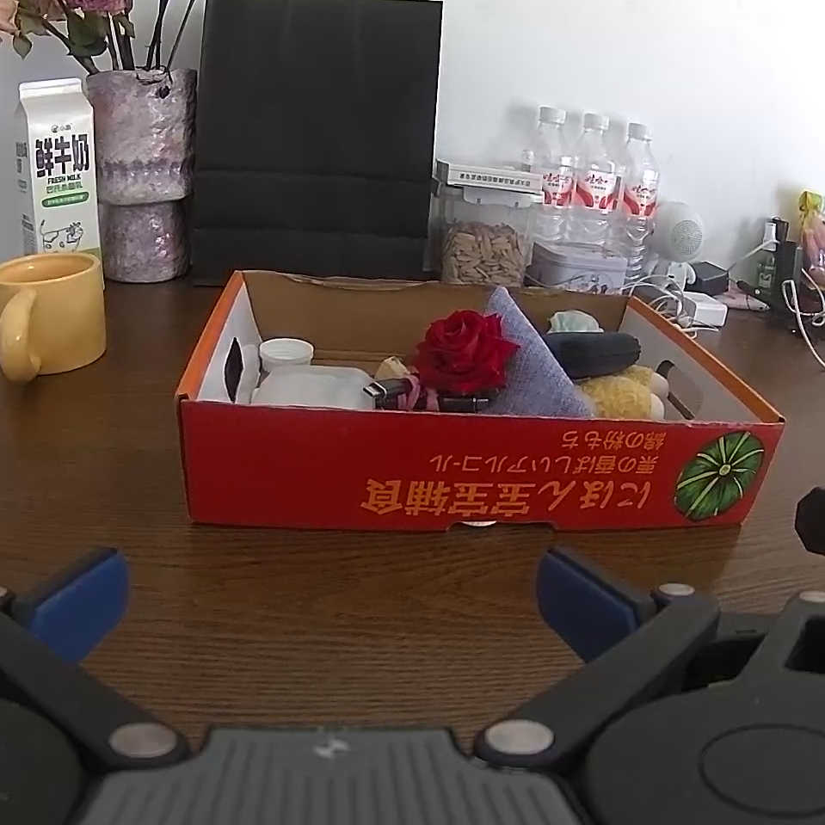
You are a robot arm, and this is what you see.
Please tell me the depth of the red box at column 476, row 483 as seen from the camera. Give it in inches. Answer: 11.9in
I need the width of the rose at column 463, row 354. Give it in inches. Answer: 2.0in
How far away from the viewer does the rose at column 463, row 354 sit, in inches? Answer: 14.1in
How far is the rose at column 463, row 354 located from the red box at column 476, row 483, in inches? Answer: 3.3in
